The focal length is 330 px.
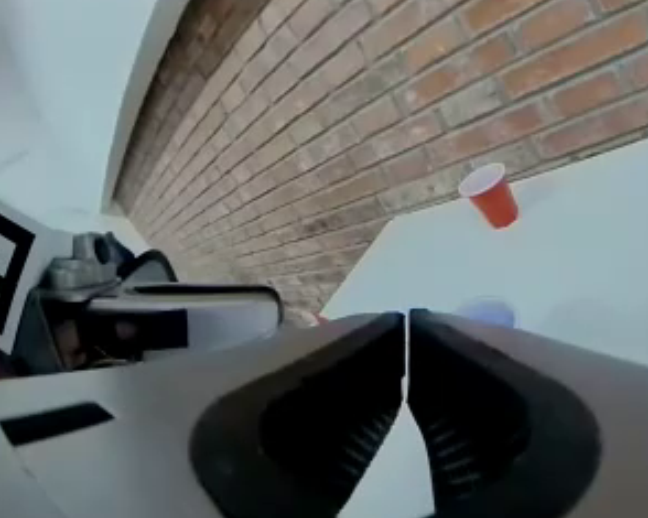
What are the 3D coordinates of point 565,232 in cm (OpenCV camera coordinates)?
(30.8, -1.5, 36.8)

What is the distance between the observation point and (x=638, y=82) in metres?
0.297

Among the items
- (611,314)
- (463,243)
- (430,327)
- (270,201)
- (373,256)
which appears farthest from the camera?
(270,201)

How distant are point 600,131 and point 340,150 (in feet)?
1.770

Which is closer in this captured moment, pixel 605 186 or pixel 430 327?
pixel 430 327

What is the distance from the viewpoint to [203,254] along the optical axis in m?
1.743

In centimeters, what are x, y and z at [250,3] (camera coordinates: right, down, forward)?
(-19.6, -54.5, 60.4)

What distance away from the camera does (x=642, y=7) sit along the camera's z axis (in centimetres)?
22.5

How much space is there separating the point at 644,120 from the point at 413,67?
0.405 metres

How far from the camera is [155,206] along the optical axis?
1.774 m

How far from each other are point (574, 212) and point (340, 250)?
2.261ft

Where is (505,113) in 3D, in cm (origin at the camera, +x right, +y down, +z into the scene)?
(29.9, -22.8, 45.7)

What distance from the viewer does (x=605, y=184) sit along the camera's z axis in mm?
357

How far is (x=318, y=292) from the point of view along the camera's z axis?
1.262 m

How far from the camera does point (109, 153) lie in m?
1.312

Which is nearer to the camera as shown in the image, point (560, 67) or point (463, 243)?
point (560, 67)

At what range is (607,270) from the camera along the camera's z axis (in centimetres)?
28.6

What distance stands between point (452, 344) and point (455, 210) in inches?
23.03

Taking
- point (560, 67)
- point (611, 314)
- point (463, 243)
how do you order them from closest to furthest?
point (611, 314), point (560, 67), point (463, 243)

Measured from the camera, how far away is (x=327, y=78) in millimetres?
622

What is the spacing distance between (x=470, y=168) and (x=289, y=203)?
1.858 ft

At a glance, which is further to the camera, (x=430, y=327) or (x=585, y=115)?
(x=585, y=115)

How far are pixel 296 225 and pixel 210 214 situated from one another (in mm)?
513
